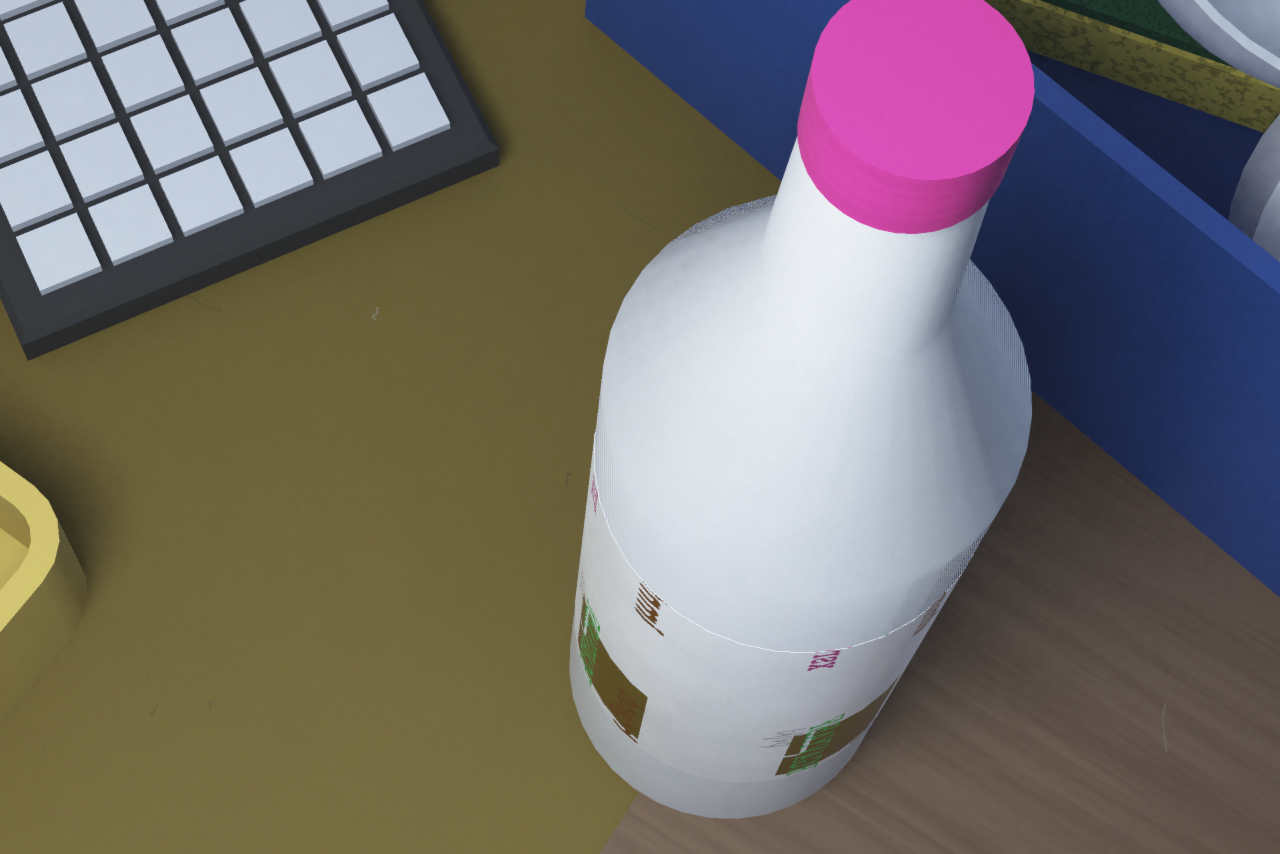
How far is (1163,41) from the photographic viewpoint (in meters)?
0.656

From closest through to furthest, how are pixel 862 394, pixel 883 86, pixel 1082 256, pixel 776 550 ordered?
pixel 883 86 → pixel 862 394 → pixel 776 550 → pixel 1082 256

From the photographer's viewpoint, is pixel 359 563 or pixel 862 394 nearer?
pixel 862 394

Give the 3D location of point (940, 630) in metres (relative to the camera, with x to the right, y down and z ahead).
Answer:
(0.074, 0.050, 0.630)

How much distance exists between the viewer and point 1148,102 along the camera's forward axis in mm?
681

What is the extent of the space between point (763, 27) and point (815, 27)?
0.022m

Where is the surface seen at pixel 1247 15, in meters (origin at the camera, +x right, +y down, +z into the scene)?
(0.152, -0.103, 0.641)

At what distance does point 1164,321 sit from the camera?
57.8cm

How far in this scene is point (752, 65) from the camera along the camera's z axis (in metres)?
0.633

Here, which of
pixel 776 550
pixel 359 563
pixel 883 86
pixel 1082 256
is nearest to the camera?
pixel 883 86

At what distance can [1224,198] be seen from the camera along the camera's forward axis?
673 millimetres

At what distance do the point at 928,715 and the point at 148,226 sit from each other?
228 mm

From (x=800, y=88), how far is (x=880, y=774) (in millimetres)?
168

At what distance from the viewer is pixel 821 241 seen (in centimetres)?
36.6

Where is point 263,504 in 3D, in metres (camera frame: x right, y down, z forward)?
(-0.093, 0.019, 0.632)

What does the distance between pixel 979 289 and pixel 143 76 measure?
0.303 meters

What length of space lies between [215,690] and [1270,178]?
27.7cm

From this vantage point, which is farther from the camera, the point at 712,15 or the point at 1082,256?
the point at 712,15

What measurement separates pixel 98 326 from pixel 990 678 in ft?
0.782

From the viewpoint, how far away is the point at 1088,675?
628mm

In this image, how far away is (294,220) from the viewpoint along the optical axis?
0.644m

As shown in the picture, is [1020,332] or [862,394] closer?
[862,394]

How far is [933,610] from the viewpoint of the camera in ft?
1.582
